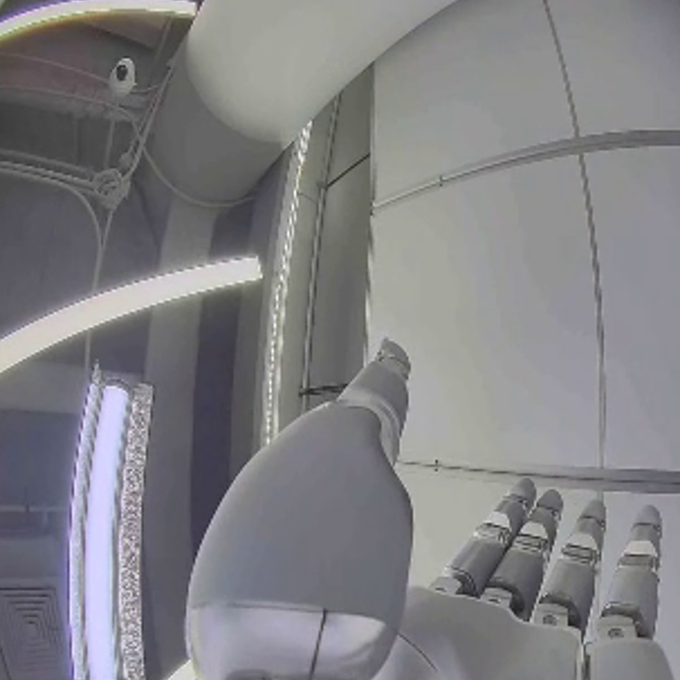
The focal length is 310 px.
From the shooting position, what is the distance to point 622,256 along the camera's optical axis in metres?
0.537

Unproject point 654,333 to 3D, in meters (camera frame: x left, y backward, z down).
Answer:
(-0.714, -0.458, -0.058)

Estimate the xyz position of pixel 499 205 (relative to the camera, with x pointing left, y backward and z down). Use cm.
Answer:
(-44.8, -80.4, -34.2)

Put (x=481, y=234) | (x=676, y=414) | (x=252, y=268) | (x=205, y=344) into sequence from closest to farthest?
(x=676, y=414), (x=481, y=234), (x=252, y=268), (x=205, y=344)

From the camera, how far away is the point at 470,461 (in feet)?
2.565

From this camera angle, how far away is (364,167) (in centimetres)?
164.2

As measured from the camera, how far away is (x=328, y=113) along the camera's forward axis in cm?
194.1

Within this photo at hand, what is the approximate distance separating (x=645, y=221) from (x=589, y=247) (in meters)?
0.171

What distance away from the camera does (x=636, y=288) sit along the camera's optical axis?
50.3 cm

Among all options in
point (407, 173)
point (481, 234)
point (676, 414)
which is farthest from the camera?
point (407, 173)

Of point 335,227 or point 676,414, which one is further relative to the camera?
point 335,227

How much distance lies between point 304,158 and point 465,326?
4.712 feet

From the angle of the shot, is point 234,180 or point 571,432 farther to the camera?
point 234,180

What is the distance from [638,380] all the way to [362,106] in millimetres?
1835

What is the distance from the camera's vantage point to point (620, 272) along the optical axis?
0.538 metres

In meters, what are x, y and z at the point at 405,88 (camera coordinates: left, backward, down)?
(-0.211, -1.117, -0.840)

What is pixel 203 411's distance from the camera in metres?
1.927

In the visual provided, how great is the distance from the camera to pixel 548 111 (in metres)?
0.702

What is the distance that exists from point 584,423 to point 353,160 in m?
1.621

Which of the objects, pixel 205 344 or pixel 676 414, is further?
pixel 205 344

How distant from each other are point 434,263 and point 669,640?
1118 mm

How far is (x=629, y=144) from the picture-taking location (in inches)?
20.87

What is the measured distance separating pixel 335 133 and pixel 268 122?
579 millimetres
